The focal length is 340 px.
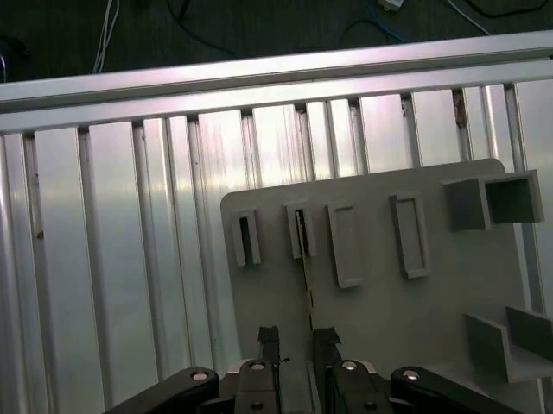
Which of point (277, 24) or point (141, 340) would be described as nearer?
point (141, 340)

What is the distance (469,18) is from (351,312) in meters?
1.28

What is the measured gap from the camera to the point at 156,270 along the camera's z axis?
247 millimetres

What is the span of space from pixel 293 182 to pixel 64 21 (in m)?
1.25

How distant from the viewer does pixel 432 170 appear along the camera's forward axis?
0.803 ft

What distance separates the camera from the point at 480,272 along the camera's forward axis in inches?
9.55

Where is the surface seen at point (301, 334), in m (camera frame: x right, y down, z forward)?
(0.017, 0.086, 0.238)

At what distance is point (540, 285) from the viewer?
0.25m

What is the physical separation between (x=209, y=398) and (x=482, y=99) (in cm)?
27.3

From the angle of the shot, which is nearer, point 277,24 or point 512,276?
point 512,276

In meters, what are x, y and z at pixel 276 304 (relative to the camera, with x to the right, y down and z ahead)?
(0.000, 0.065, 0.238)

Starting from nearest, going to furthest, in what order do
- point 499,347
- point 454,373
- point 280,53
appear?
1. point 499,347
2. point 454,373
3. point 280,53

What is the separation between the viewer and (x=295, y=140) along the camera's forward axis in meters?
0.25

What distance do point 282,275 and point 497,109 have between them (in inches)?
8.03

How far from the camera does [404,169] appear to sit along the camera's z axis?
24.4 cm

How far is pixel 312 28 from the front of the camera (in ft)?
3.62

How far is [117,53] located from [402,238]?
1.17 metres

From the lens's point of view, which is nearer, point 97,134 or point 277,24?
point 97,134

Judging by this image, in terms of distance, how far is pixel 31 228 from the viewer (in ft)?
0.81

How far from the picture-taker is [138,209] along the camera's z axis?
0.810 feet

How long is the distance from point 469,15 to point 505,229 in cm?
119.8

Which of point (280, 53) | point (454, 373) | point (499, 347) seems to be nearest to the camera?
point (499, 347)

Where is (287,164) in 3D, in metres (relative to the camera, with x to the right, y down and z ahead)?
(0.008, -0.034, 0.251)
